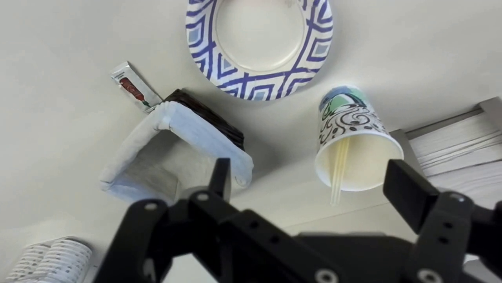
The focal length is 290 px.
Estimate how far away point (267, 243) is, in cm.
8.3
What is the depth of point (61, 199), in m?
0.584
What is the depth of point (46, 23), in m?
0.337
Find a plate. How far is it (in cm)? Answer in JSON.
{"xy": [259, 40], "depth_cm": 33.1}
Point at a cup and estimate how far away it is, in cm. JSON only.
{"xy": [349, 120], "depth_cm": 29.4}
